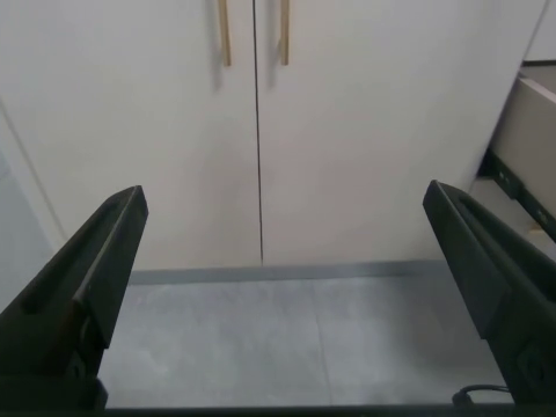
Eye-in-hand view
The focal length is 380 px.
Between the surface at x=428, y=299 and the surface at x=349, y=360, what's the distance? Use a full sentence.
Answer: The Euclidean distance from the surface at x=428, y=299 to the surface at x=349, y=360 measures 24.8 centimeters.
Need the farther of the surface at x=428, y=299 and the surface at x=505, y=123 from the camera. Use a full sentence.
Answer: Of the two, the surface at x=428, y=299 and the surface at x=505, y=123, the farther is the surface at x=428, y=299.
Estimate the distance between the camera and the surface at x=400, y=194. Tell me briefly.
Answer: The depth at the surface at x=400, y=194 is 68.7 centimeters.
